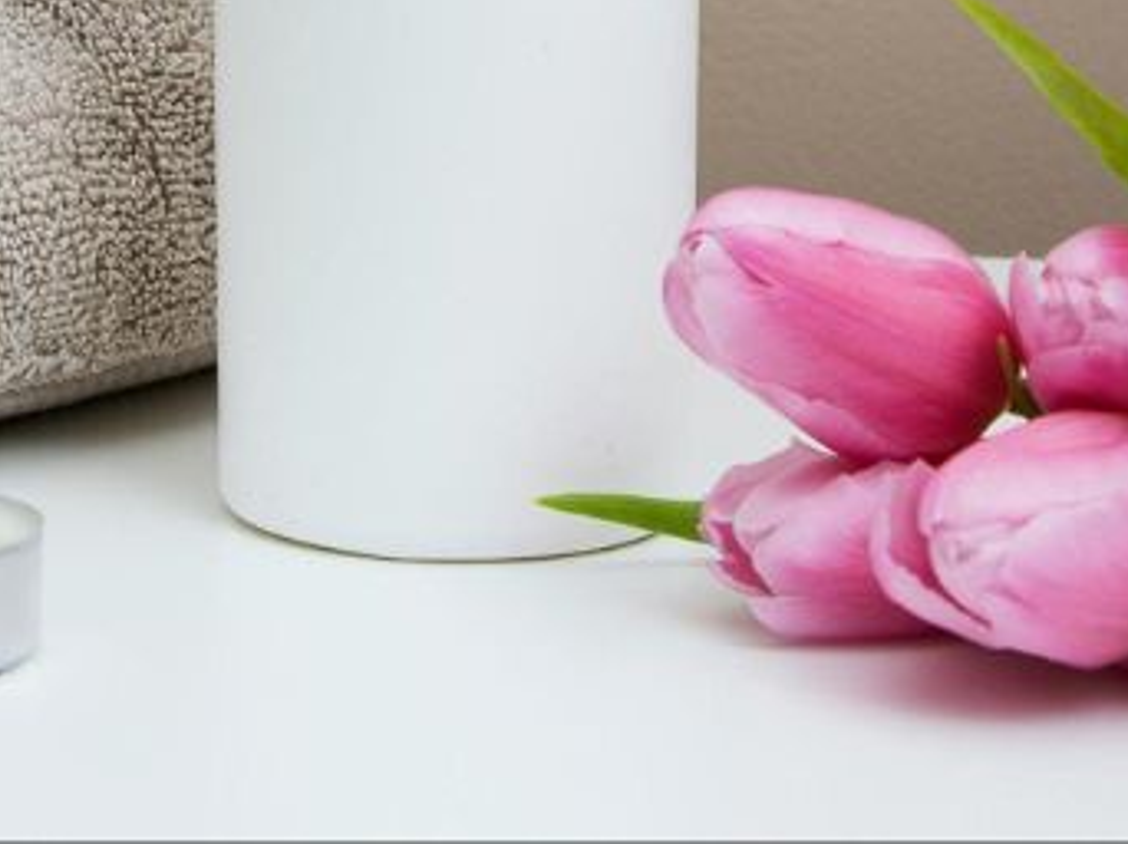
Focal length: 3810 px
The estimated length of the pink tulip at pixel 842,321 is 4.5 cm.
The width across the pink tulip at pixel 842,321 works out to 2.8 cm.
